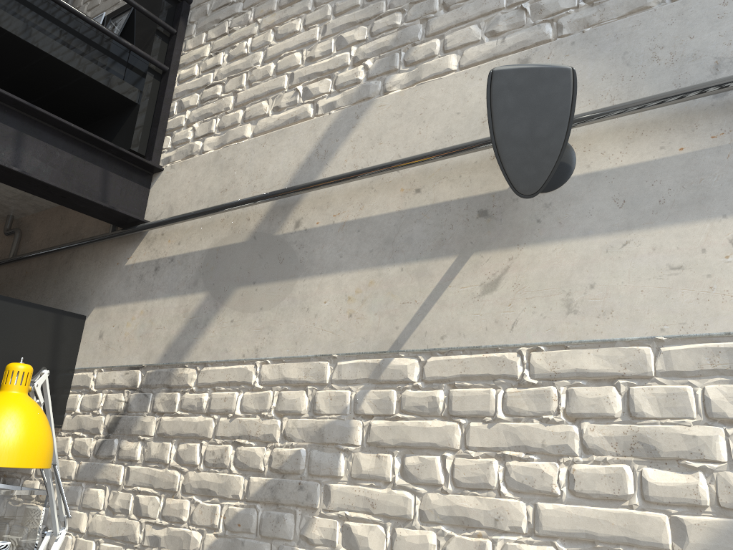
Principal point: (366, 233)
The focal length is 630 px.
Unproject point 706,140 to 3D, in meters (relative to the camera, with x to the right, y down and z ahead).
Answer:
(0.71, -0.20, 1.33)

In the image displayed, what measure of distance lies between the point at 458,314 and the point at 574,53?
2.33 ft

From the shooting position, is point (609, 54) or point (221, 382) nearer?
point (609, 54)

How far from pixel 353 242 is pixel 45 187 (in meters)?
1.10

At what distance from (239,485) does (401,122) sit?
1.12 m

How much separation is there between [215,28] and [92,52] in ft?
1.65

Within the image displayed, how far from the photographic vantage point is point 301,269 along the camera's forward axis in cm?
188

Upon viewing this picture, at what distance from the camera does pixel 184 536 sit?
1.81 metres

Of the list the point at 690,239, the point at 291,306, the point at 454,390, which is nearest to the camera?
the point at 690,239

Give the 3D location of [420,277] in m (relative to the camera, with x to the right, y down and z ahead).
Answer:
(0.14, 0.11, 1.63)

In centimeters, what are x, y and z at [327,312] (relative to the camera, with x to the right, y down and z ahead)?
(-11, 22, 177)

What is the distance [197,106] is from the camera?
250 cm

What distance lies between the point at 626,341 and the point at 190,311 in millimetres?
1391

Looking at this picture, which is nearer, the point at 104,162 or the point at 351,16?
the point at 351,16

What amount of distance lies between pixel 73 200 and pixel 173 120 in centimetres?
54

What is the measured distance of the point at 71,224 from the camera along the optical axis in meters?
2.77

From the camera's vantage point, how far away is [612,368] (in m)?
1.29

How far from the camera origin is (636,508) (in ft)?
3.91

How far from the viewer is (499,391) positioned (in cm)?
142

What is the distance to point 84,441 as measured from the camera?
2.22 meters

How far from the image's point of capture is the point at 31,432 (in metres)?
1.23

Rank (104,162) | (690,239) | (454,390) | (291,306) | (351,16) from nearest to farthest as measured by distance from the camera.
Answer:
(690,239) < (454,390) < (291,306) < (351,16) < (104,162)

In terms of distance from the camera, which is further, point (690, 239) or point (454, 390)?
point (454, 390)
